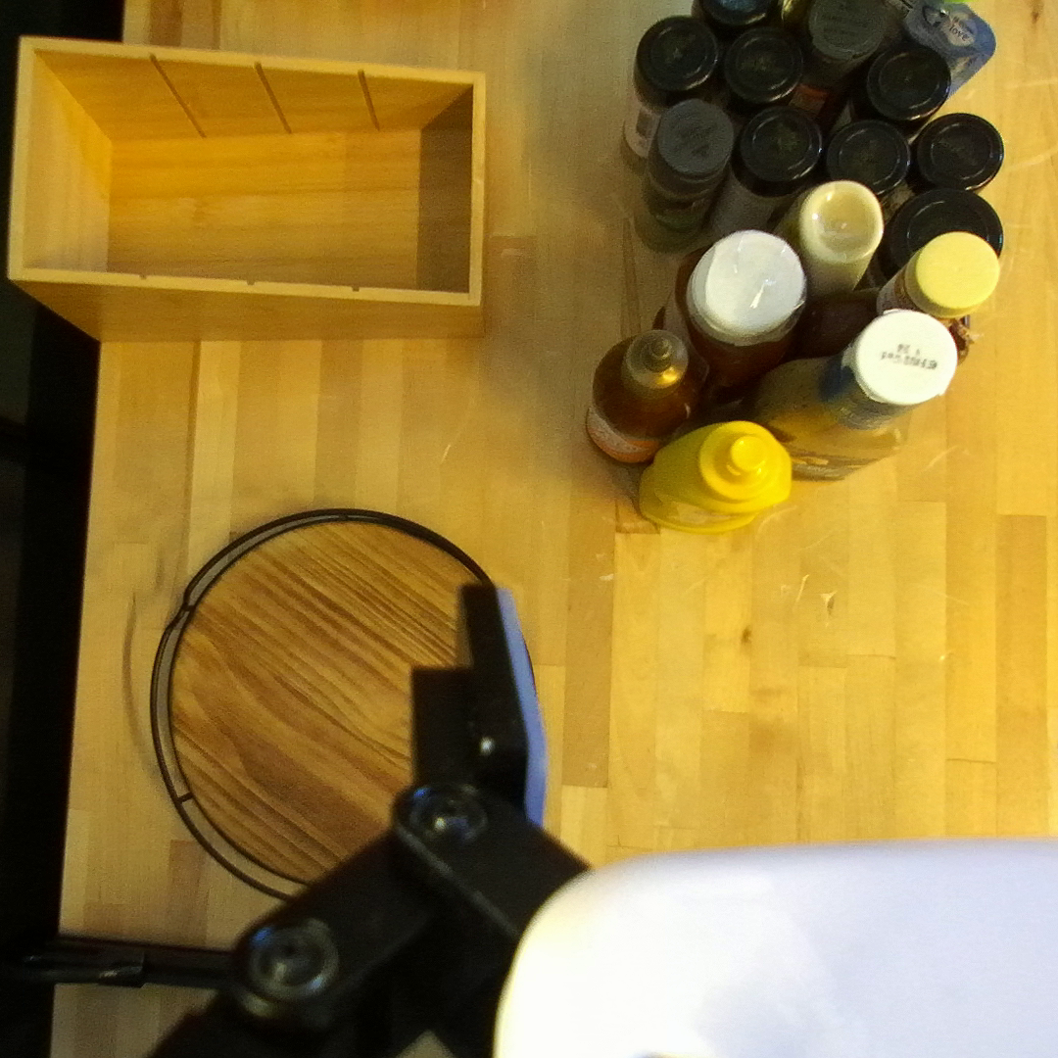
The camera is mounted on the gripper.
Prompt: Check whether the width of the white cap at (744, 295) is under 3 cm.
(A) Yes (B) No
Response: B

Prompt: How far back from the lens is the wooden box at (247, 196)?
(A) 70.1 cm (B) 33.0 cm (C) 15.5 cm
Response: A

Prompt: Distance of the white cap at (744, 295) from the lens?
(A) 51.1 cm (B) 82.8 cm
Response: A

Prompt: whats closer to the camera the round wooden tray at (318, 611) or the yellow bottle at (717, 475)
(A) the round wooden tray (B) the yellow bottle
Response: B

